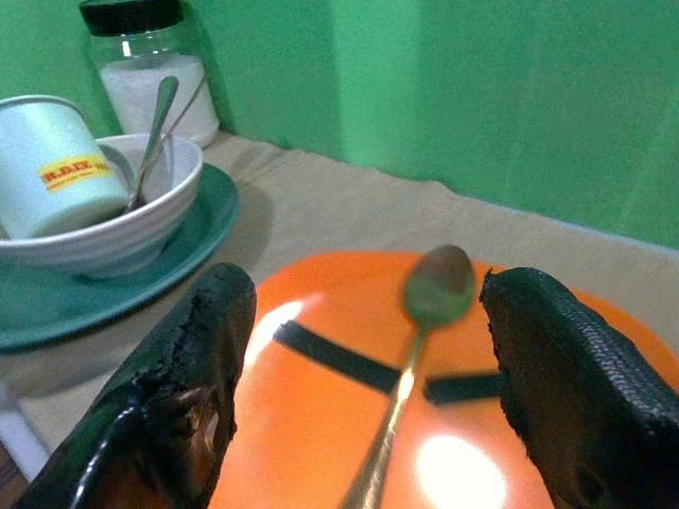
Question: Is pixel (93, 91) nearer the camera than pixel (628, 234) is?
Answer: No

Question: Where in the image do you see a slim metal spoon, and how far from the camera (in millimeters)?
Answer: (420, 318), 236 mm

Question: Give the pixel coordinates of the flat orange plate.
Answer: (318, 444)

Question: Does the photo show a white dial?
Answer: No

